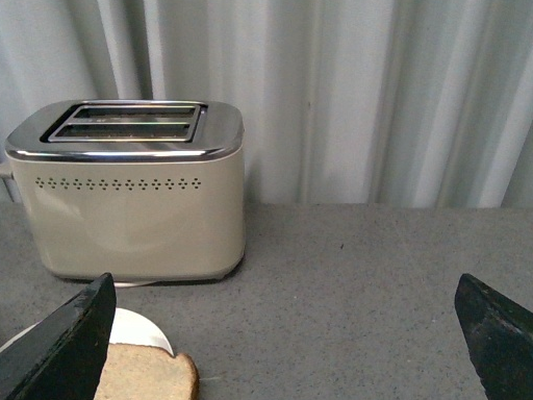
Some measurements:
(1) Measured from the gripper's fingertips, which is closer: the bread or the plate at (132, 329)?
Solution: bread
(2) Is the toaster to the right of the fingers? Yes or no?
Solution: no
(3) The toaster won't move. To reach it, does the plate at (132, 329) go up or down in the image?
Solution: up
